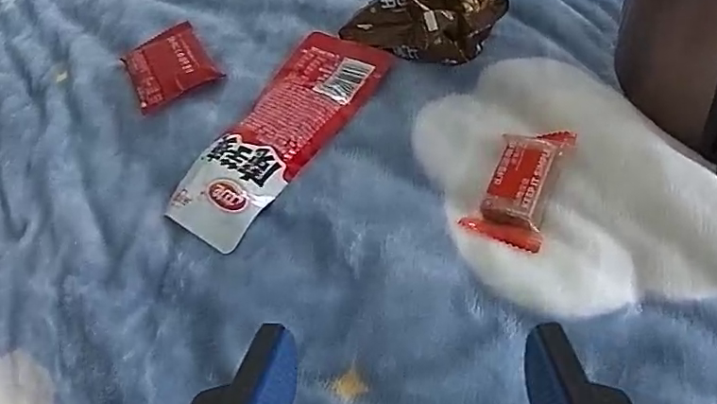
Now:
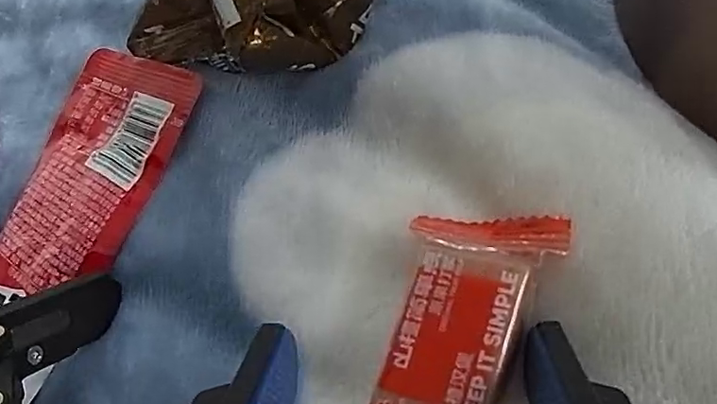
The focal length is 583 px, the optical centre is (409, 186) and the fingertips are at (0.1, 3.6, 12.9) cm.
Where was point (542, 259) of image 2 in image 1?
[562, 150]
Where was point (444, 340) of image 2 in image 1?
[517, 173]
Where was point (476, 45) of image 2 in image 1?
[541, 64]
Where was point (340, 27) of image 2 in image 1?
[471, 45]
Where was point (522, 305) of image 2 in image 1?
[552, 164]
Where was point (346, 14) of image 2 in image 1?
[477, 39]
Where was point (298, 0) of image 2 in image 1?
[458, 26]
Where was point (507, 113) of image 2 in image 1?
[554, 93]
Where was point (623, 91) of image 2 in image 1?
[610, 92]
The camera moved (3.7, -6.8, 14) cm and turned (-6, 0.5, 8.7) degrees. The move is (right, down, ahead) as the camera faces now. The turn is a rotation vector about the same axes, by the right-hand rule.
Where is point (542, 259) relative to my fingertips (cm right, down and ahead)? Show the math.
In image 1: (562, 150)
Lens distortion: small
Without the rotation = (562, 150) rotated by (6, -0.5, -8.7) degrees = (547, 66)
Shift in y = 66 − 259 = -193 px
Pixels from centre = 66 − 186 = -120 px
Depth = (focal length × move down − pixels from centre × move ahead) ÷ shift = (583 × (-6.8) − (-120) × 14) ÷ (-193) = (-3964.4 − (-1680)) ÷ (-193) = -2284.4 ÷ (-193) = 11.8 cm
Right of the camera = (x − centre x) × depth ÷ focal length = (542 − 409) × 11.8 ÷ 583 = 2.7 cm
Down from the camera = (y − centre y) × depth ÷ focal length = (259 − 186) × 11.8 ÷ 583 = 1.5 cm
Offset = (right, down, depth) − fingertips = (2.7, 1.5, 11.8) − (0.1, 3.6, 12.9) = (2.6, -2.1, -1.1) cm
Would closing now pinch that exact spot? no
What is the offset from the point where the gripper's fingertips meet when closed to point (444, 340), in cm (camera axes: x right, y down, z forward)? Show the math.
In image 1: (517, 173)
Lens distortion: small
Without the rotation = (517, 173) rotated by (6, -0.5, -8.7) degrees = (505, 96)
Shift in y = 96 − 340 = -244 px
Pixels from centre = 96 − 186 = -90 px
Depth = (focal length × move down − pixels from centre × move ahead) ÷ shift = (583 × (-6.8) − (-90) × 14) ÷ (-244) = (-3964.4 − (-1260)) ÷ (-244) = -2704.4 ÷ (-244) = 11.1 cm
Right of the camera = (x − centre x) × depth ÷ focal length = (444 − 409) × 11.1 ÷ 583 = 0.7 cm
Down from the camera = (y − centre y) × depth ÷ focal length = (340 − 186) × 11.1 ÷ 583 = 2.9 cm
Offset = (right, down, depth) − fingertips = (0.7, 2.9, 11.1) − (0.1, 3.6, 12.9) = (0.6, -0.7, -1.8) cm
Would closing now pinch that exact spot? maybe
